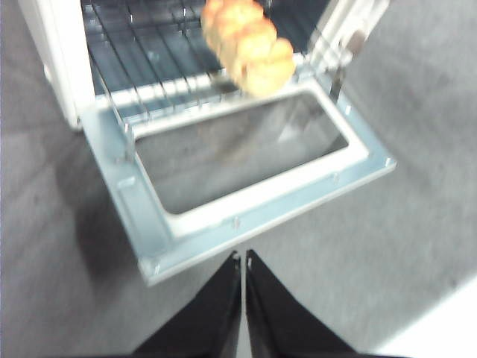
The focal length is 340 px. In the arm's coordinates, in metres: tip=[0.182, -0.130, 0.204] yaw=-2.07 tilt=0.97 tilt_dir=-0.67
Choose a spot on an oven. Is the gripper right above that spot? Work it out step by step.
Oven: at (206, 163)
Where the gripper would land: (191, 333)
Offset right in the image ~ 0.001 m
Offset up in the image ~ 0.168 m
Image right, in the arm's axes = (cos(yaw), sin(yaw)) = (cos(-2.07), sin(-2.07)) = (-0.479, -0.878)
Image up, in the arm's axes = (-sin(yaw), cos(yaw)) = (0.878, -0.479)
Move = offset right * image right + offset up * image up = 0.001 * (-0.479, -0.878) + 0.168 * (0.878, -0.479) = (0.147, -0.081) m
New position = tip + move = (0.182, -0.130) + (0.147, -0.081) = (0.329, -0.211) m
Distance to move = sqrt(0.147**2 + (-0.081)**2) = 0.168 m
Lined up (within 0.02 m)? 0.168 >= 0.02, so no
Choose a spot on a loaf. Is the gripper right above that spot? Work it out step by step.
Loaf: at (257, 59)
Where the gripper would land: (191, 333)
Offset right in the image ~ 0.029 m
Offset up in the image ~ 0.202 m
Image right, in the arm's axes = (cos(yaw), sin(yaw)) = (cos(-2.07), sin(-2.07)) = (-0.479, -0.878)
Image up, in the arm's axes = (-sin(yaw), cos(yaw)) = (0.878, -0.479)
Move = offset right * image right + offset up * image up = 0.029 * (-0.479, -0.878) + 0.202 * (0.878, -0.479) = (0.163, -0.122) m
New position = tip + move = (0.182, -0.130) + (0.163, -0.122) = (0.345, -0.252) m
Distance to move = sqrt(0.163**2 + (-0.122)**2) = 0.204 m
Lined up (within 0.02 m)? 0.204 >= 0.02, so no
